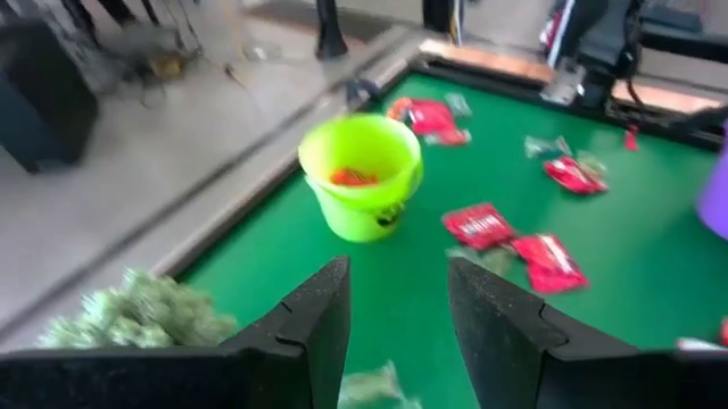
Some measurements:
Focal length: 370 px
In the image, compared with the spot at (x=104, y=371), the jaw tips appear higher.
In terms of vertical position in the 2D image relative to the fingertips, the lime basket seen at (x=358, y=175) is further up.
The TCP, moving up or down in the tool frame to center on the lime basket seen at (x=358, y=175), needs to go 82 millimetres down.
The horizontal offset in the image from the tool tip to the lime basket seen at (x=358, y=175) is 24 millimetres to the left.
